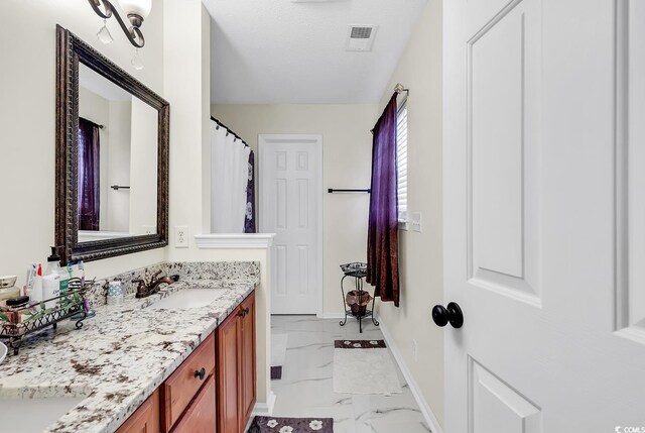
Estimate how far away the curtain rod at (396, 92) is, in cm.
220.7
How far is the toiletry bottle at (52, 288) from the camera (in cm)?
100.9
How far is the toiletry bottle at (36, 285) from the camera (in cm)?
97.6
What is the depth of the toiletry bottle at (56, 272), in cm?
111.2
